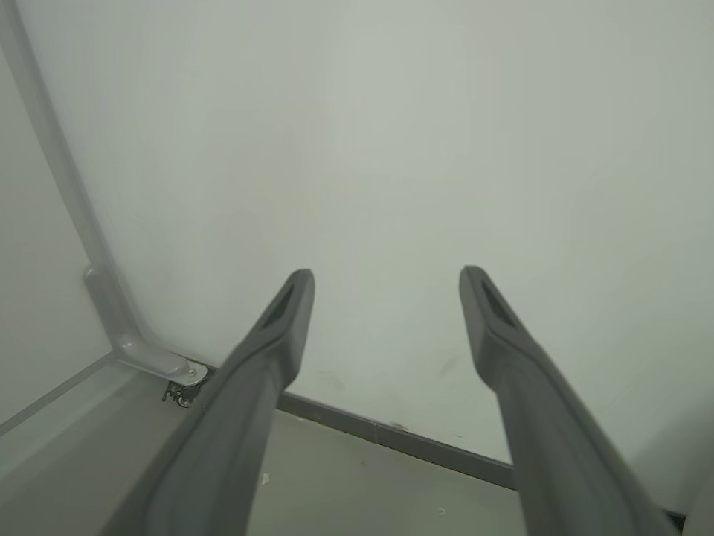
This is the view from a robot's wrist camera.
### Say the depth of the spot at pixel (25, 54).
0.490 m

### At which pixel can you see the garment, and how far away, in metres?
I can't spot any garment.

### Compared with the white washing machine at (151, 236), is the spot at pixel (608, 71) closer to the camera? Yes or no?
I can't spot any white washing machine.

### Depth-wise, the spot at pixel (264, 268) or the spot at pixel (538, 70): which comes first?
the spot at pixel (538, 70)

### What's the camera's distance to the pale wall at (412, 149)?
0.329 m

